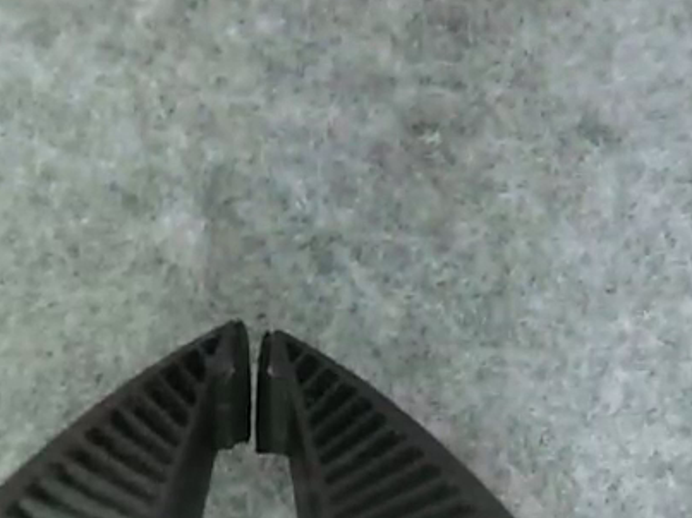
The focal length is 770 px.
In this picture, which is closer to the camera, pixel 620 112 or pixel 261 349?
pixel 261 349

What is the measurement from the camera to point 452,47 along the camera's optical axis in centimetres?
14.4

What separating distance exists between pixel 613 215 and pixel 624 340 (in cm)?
2.5

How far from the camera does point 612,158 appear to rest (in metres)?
0.156

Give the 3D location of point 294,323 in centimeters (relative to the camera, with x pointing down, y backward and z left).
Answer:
(1.1, -13.7, 0.9)

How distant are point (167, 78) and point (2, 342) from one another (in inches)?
2.00

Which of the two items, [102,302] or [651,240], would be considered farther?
[651,240]

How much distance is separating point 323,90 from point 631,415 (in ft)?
0.292

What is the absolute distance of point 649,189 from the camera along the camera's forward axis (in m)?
0.159

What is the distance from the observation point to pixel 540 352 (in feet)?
0.499

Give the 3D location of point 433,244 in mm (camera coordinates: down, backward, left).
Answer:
(-3, -144, -16)

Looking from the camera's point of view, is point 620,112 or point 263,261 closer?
point 263,261

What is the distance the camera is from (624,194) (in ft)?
0.515

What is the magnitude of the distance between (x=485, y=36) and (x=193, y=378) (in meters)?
0.084

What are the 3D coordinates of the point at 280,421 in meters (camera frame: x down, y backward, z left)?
(0.024, -0.113, 0.010)

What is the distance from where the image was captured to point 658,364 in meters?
0.160

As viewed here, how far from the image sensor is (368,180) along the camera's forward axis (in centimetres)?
14.0

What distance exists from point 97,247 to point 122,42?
35 millimetres

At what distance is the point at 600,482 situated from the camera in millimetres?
157

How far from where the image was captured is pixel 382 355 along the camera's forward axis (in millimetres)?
142

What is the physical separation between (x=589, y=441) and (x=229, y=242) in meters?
0.081
